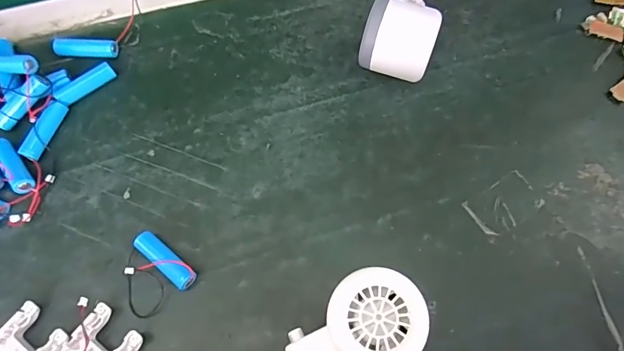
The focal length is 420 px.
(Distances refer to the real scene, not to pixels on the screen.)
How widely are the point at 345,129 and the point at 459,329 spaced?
17.3 cm

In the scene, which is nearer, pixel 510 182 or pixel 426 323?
pixel 426 323

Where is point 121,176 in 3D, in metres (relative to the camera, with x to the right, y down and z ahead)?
(-0.147, 0.001, 0.331)

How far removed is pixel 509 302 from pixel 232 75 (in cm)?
28.4

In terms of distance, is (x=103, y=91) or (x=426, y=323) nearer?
(x=426, y=323)

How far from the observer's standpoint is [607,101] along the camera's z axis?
344 mm

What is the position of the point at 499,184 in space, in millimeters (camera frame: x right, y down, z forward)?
(148, 7, 321)

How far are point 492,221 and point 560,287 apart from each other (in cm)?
6.4

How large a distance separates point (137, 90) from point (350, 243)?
0.223 metres

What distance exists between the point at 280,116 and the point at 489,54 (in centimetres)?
19.6

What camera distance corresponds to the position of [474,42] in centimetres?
37.2

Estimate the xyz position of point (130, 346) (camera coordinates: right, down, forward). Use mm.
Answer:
(-116, 110, 274)

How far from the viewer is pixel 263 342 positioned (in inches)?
11.19

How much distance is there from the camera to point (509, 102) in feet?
1.141

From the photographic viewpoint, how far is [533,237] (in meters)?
0.303

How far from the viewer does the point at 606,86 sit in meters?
0.348

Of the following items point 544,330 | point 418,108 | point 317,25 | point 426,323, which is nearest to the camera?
point 426,323

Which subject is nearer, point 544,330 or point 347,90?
point 544,330

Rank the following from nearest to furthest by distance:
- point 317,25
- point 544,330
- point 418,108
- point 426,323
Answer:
point 426,323, point 544,330, point 418,108, point 317,25

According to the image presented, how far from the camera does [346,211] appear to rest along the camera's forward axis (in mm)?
317

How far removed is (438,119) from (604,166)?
136 mm

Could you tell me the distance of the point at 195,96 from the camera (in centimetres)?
35.7

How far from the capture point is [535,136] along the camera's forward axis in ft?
1.094
